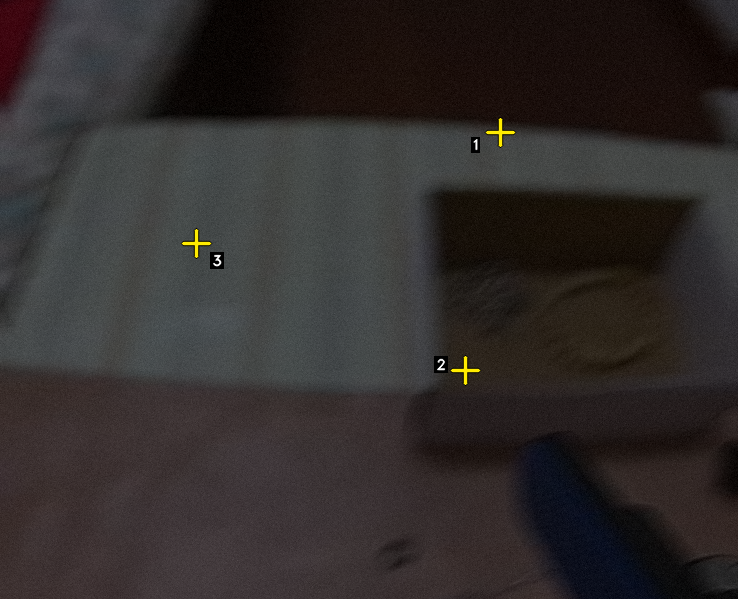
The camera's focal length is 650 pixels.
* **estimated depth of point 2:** 36.5 centimetres
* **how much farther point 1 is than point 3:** 6.8 centimetres
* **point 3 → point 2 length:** 18.8 centimetres
